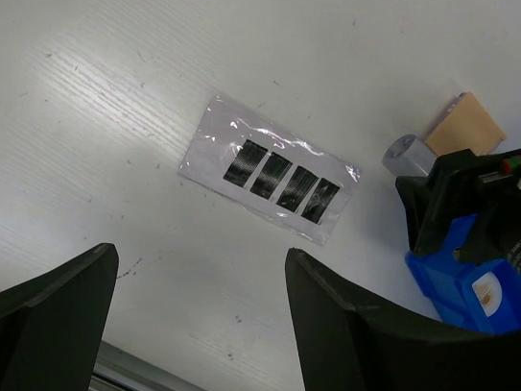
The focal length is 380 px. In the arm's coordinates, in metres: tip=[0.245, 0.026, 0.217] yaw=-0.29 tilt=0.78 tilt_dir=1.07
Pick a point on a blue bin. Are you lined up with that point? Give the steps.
Blue bin: pixel (473, 297)
Spot straight below the gripper: (163, 202)
Error right in the image ≈ 0.265 m
Error up in the image ≈ -0.078 m
Image right, in the arm's axes = (cos(yaw), sin(yaw)) = (cos(-0.29), sin(-0.29)) = (0.958, -0.286)
Image up, in the arm's axes = (-sin(yaw), cos(yaw)) = (0.286, 0.958)
Move = error right · image right + error up · image up = 0.265 · (0.958, -0.286) + (-0.078) · (0.286, 0.958) = (0.232, -0.151) m
New position = tip + move = (0.245, 0.026) + (0.232, -0.151) = (0.477, -0.125) m
Length of the move = √(0.232² + (-0.151)²) = 0.277 m
Lined up (within 0.02 m)? 0.277 ≥ 0.02, so no
